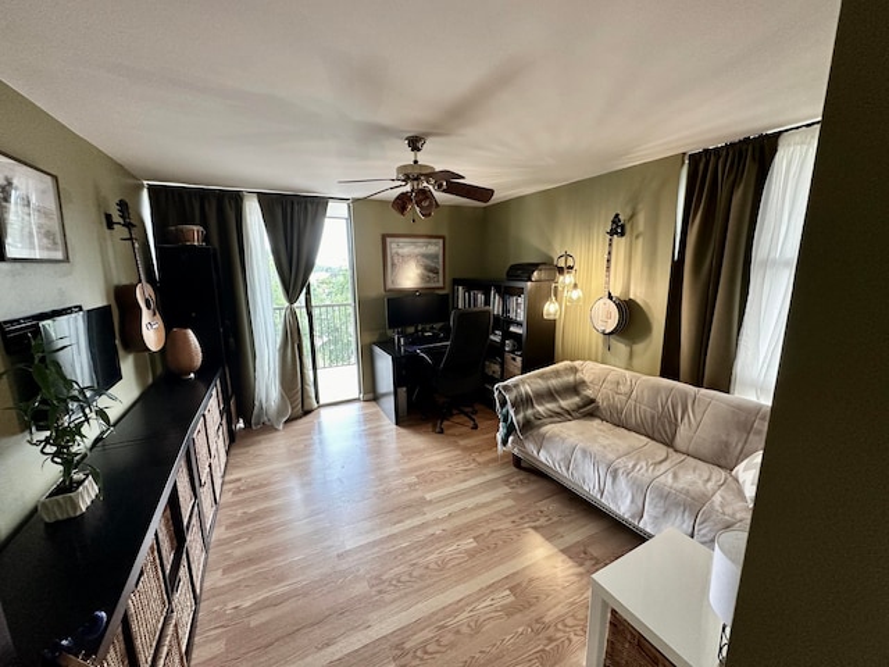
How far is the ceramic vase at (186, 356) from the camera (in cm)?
261.5
